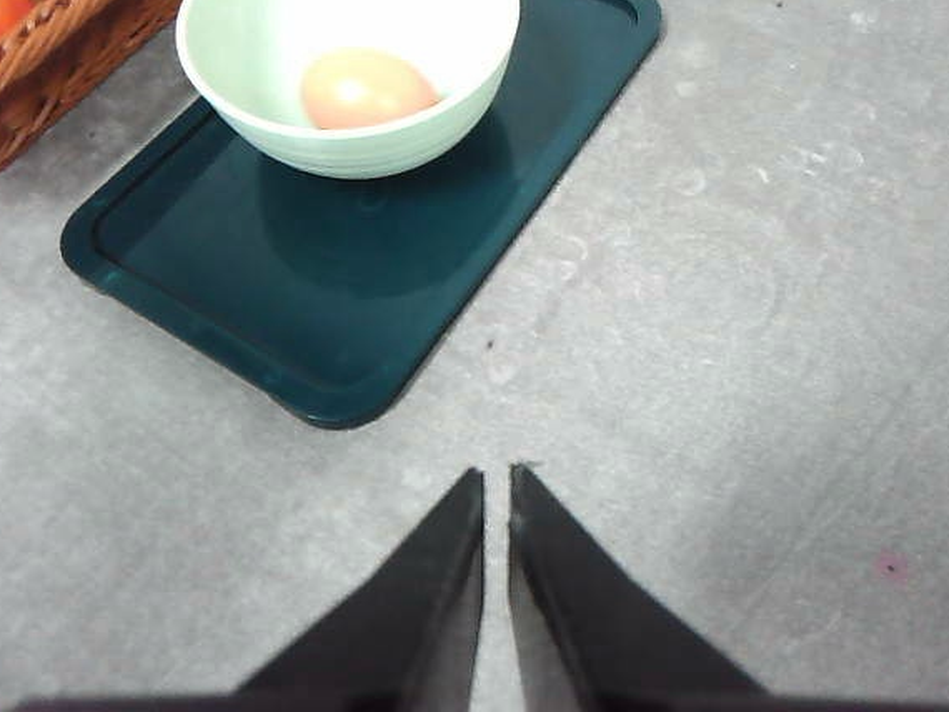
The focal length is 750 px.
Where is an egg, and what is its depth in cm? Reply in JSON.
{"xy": [357, 87], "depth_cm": 30.1}
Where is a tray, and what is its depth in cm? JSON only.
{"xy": [320, 286], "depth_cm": 30.2}
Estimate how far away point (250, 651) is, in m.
0.24
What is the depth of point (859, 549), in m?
0.26
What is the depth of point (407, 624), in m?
0.08
